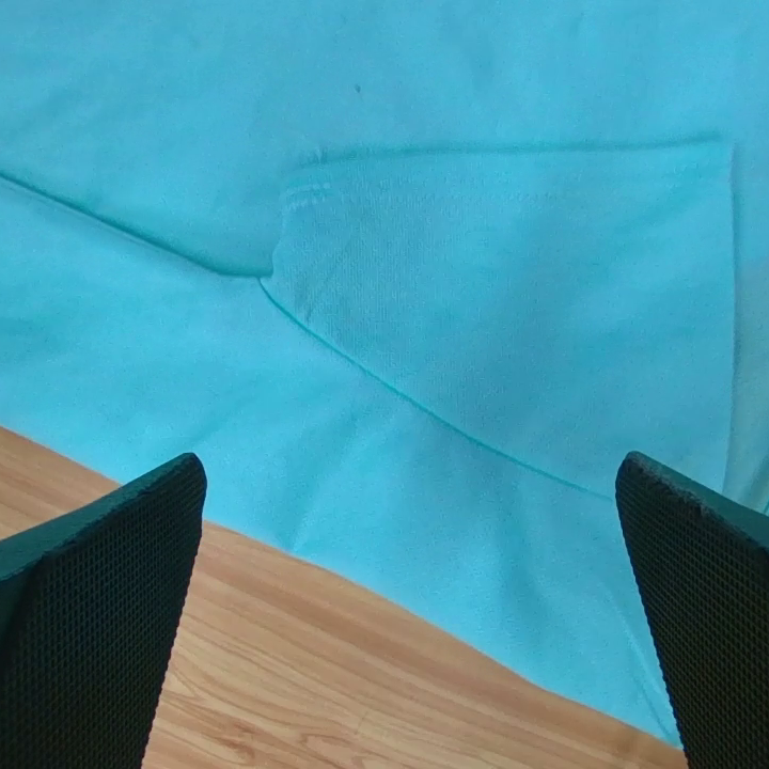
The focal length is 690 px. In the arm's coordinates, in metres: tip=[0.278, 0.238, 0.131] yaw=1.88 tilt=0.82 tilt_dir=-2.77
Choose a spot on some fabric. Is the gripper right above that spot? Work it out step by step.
Fabric: at (405, 252)
Spot straight below the gripper: (439, 407)
Error right in the image: about -0.011 m
Error up in the image: about 0.059 m
Image right, in the arm's axes = (cos(yaw), sin(yaw)) = (cos(1.88), sin(1.88)) = (-0.304, 0.953)
Image up, in the arm's axes = (-sin(yaw), cos(yaw)) = (-0.953, -0.304)
Move = error right * image right + error up * image up = -0.011 * (-0.304, 0.953) + 0.059 * (-0.953, -0.304) = (-0.053, -0.028) m
New position = tip + move = (0.278, 0.238) + (-0.053, -0.028) = (0.225, 0.210) m
Length of the move = sqrt((-0.053)^2 + (-0.028)^2) = 0.060 m
Lined up (within 0.02 m)? 0.060 >= 0.02, so no
